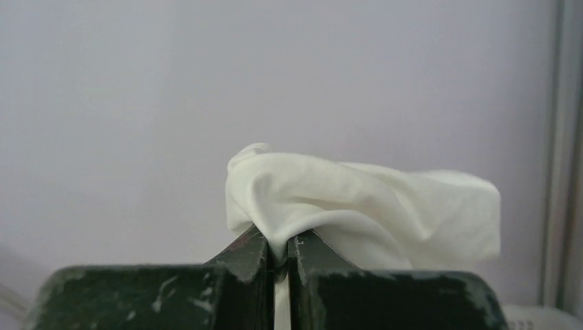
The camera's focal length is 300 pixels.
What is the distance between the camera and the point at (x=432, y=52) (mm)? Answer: 277
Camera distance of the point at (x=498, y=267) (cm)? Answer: 41.9
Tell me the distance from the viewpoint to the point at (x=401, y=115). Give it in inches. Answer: 12.4
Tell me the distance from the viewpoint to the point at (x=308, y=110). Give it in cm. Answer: 33.1
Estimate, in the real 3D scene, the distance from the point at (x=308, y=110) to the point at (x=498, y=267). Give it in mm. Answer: 356
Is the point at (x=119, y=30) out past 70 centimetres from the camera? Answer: No.
